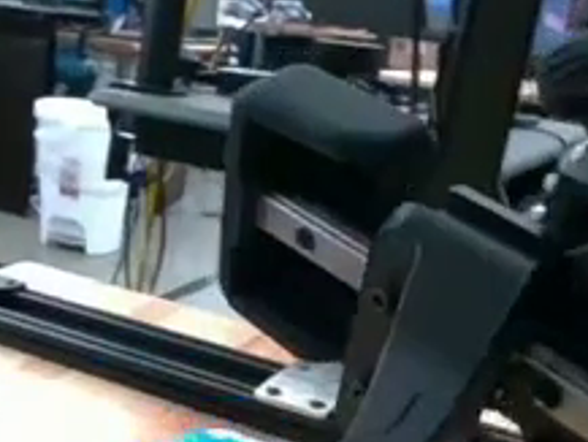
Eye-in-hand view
Guess how far the spot at pixel [9, 367] is from the lens.

Approximately 590 millimeters.

Taking depth into account, what's the distance between the spot at pixel [39, 117] and the spot at pixel [434, 315]?

Approximately 3732 millimeters.

Find the real distance, not the image one, between the spot at pixel [494, 283] and the spot at pixel [166, 394].

Approximately 459 millimeters.

is the camera less than 2000 millimeters away from the spot at pixel [39, 117]

No.

what depth is the spot at pixel [494, 283] at

Approximately 151 millimeters.

How far from the camera would you say the spot at pixel [434, 315] is?

Approximately 153 millimeters.

Need the farther of the spot at pixel [166, 394] and the spot at pixel [107, 42] from the camera.

The spot at pixel [107, 42].

